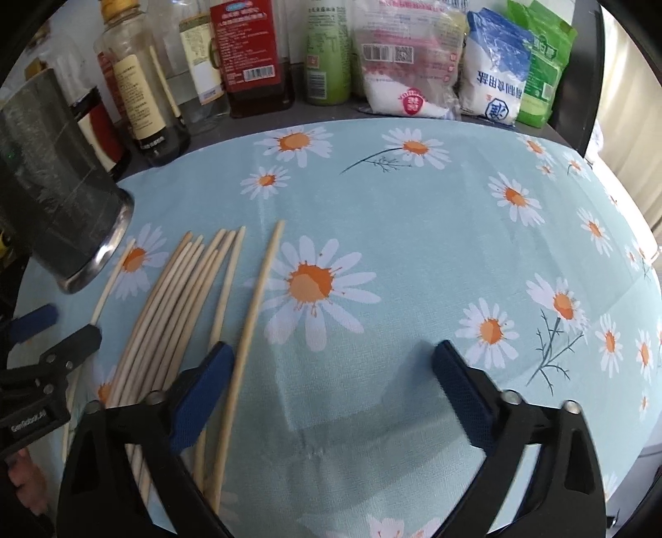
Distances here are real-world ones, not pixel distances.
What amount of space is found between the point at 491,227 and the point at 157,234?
0.241 m

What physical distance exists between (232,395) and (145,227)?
0.147 metres

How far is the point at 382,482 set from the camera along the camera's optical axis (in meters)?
0.085

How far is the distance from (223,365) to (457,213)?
0.168 m

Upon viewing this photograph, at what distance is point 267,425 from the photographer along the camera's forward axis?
0.325 feet

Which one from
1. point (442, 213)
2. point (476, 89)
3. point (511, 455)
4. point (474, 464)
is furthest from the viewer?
point (476, 89)

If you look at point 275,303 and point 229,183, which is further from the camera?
point 229,183

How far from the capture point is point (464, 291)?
0.130 meters

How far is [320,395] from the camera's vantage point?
0.106 m

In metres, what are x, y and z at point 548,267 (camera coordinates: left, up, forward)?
(-0.160, 0.006, 0.136)

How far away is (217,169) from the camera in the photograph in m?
0.185

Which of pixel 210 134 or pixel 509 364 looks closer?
pixel 509 364

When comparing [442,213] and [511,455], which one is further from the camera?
[442,213]

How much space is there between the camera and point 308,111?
0.231 metres

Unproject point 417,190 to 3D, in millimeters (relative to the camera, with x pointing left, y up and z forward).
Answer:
(-62, 60, 168)

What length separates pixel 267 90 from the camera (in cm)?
21.0

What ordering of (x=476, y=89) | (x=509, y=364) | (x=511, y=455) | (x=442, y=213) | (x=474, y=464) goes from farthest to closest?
(x=476, y=89)
(x=442, y=213)
(x=509, y=364)
(x=474, y=464)
(x=511, y=455)

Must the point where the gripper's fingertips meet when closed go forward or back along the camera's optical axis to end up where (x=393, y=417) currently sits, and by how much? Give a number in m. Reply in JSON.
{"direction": "back", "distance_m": 0.029}

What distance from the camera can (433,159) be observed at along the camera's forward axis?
18.7 cm

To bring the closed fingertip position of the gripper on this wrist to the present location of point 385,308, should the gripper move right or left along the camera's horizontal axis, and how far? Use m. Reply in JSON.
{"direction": "right", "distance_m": 0.027}

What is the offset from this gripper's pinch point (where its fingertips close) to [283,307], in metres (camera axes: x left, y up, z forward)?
(0.025, 0.020, -0.002)

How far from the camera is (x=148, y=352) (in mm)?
112

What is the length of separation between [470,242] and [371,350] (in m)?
0.095

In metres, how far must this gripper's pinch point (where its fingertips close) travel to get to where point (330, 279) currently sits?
0.035

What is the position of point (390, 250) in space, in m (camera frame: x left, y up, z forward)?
(-0.034, 0.014, 0.143)

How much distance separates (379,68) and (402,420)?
0.916 feet

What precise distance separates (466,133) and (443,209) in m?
0.135
